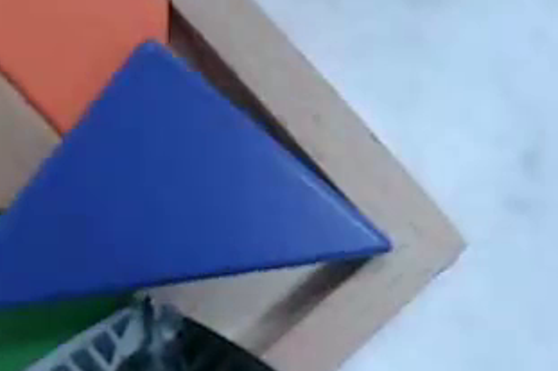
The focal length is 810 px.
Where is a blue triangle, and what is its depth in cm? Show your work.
Position in the image: (167, 187)
Edge pixels: (131, 55), (163, 282)
Span in pixels = sqrt((163 - 131)^2 + (282 - 55)^2) = 229 px
Real span ≈ 3.0 cm
Depth = focal length * real span / span in pixels = 810 * 3.0 / 229 = 10.6 cm
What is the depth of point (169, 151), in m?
0.106
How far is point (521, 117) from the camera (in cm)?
12.3
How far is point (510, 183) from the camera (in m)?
0.123
